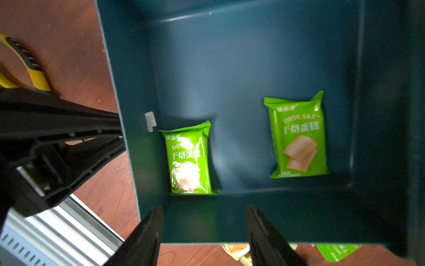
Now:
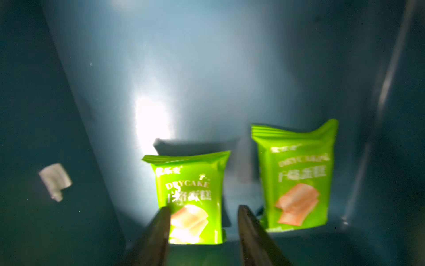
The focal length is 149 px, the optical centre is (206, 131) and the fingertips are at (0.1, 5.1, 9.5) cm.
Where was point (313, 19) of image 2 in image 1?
[299, 29]
